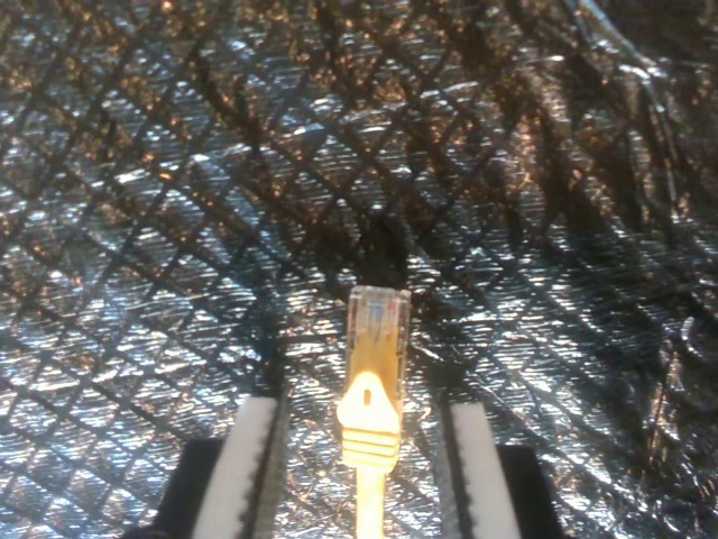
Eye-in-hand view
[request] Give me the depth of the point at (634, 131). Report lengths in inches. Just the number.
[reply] 5.2
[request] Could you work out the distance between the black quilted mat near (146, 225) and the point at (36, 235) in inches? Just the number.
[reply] 0.8
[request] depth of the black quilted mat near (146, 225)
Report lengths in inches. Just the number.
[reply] 5.1
